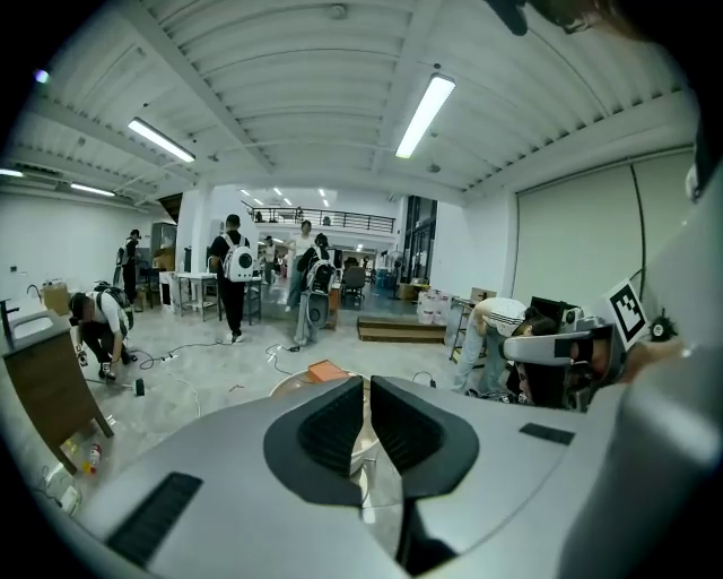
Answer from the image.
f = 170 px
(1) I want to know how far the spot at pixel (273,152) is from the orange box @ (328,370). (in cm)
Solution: Measured in 3D, the distance from the spot at pixel (273,152) to the orange box @ (328,370) is 330.4 cm.
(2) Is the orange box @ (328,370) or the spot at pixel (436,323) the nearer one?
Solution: From the camera's viewpoint, the closer of the orange box @ (328,370) and the spot at pixel (436,323) is the orange box @ (328,370).
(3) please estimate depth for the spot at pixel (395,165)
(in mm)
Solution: The z-distance from the camera to the spot at pixel (395,165) is 2538 mm.
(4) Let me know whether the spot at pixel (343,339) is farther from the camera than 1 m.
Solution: yes
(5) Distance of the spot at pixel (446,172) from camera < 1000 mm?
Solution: no
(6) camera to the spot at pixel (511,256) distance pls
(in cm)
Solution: Measured from the camera, the spot at pixel (511,256) is 209.4 cm away.
